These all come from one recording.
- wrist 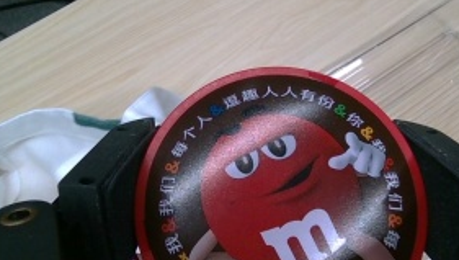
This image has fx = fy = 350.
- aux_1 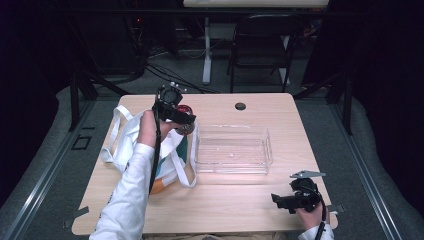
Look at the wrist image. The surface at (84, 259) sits 73 millimeters from the camera.
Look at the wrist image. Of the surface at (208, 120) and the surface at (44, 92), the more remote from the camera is the surface at (44, 92).
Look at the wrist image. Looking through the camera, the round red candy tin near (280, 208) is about 80 millimeters away.
